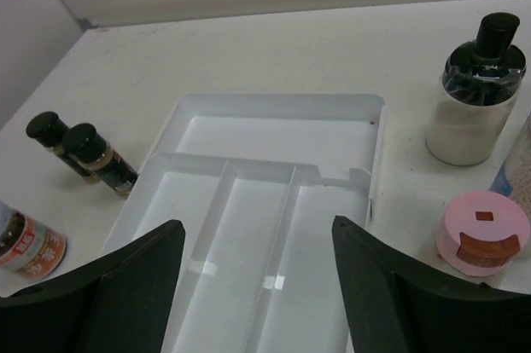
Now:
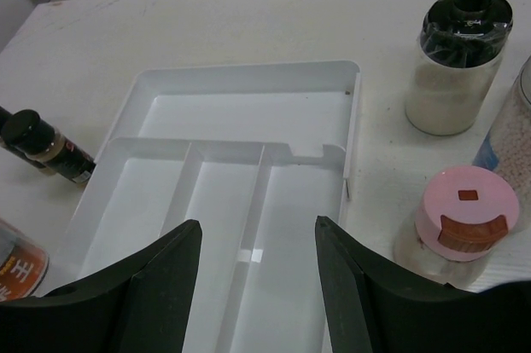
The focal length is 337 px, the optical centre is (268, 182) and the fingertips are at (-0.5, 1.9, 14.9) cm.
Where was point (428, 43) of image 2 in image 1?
[450, 82]
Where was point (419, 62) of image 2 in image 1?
[440, 99]
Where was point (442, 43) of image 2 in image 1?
[462, 83]
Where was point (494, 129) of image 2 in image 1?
[508, 161]
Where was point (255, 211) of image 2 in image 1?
[284, 228]
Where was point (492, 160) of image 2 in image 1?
[506, 188]
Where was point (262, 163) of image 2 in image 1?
[293, 182]
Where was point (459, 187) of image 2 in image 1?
[476, 209]
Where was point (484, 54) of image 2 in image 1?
[500, 94]
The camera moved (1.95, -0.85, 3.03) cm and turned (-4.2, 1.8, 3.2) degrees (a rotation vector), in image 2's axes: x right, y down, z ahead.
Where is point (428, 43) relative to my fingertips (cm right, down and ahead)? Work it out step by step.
Match in image 1: (450, 82)
Lens distortion: small
Without the rotation = (450, 82) rotated by (4.2, -1.8, -3.2) degrees = (434, 46)
Parallax in x = 434 − 428 = 6 px, too small to triangulate
Depth by eye ≈ 24.8 cm
Right of the camera ≈ 11.9 cm
Down from the camera ≈ -10.4 cm
From the fingertips = (right, down, depth) − fingertips = (11.9, -10.4, 24.8) − (-0.5, 1.9, 14.9) = (12.4, -12.3, 9.9) cm
If I closed now, would that point be between the fingertips? no
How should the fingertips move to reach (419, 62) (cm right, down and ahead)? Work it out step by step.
Match in image 1: (440, 99)
Lens distortion: small
Without the rotation = (440, 99) rotated by (4.2, -1.8, -3.2) degrees = (425, 64)
Parallax in x = 425 − 419 = 6 px, too small to triangulate
Depth by eye ≈ 27.1 cm
Right of the camera ≈ 12.3 cm
Down from the camera ≈ -9.7 cm
From the fingertips = (right, down, depth) − fingertips = (12.3, -9.7, 27.1) − (-0.5, 1.9, 14.9) = (12.8, -11.6, 12.2) cm
If I closed now, would that point be between the fingertips? no
